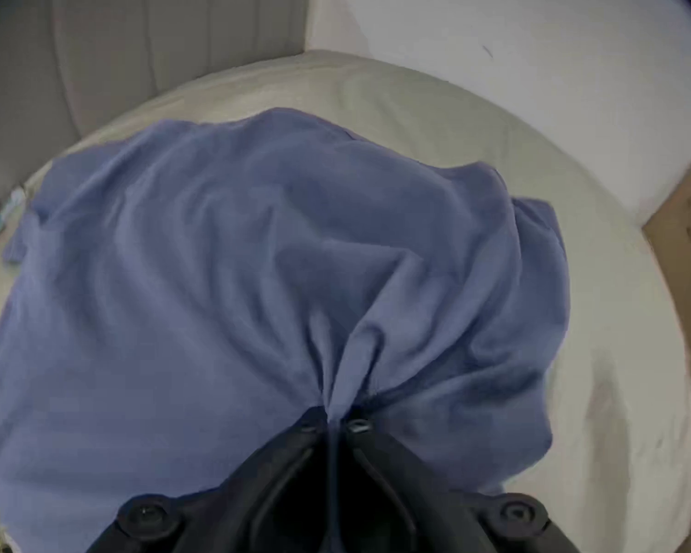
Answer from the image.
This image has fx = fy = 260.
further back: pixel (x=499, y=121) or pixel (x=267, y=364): Pixel (x=499, y=121)
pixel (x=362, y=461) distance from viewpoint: 6.6 cm
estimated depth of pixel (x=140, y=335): 12.8 cm
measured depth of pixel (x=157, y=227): 15.4 cm
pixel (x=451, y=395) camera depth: 12.7 cm
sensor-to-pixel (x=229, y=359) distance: 12.8 cm
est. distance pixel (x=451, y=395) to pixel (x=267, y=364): 10.3 cm
